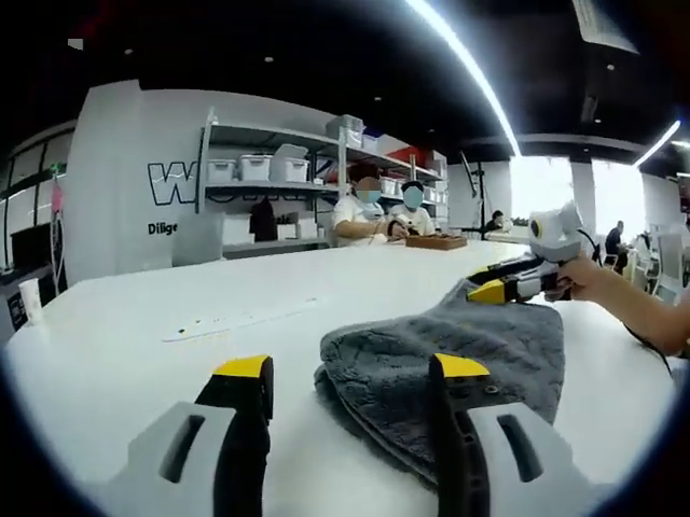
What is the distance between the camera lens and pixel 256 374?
0.268 ft

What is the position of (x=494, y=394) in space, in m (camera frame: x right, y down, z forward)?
(0.059, 0.056, 0.066)

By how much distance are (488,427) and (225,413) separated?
8.7 cm

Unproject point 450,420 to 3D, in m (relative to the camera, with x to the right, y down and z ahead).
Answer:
(0.035, 0.057, 0.059)

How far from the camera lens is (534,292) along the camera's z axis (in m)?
0.212

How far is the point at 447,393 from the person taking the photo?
0.240 feet

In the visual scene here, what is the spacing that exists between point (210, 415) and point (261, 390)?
0.025 m

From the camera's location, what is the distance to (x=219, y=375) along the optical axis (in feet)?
0.250

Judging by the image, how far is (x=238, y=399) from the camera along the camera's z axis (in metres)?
0.063

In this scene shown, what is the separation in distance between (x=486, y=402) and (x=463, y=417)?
14mm

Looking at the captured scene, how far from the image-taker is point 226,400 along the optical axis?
60 millimetres

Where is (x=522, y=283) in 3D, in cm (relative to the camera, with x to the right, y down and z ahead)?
(21.1, 3.2, 21.7)

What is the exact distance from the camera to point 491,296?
235 mm

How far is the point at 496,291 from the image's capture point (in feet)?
0.761

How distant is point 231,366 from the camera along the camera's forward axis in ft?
0.279
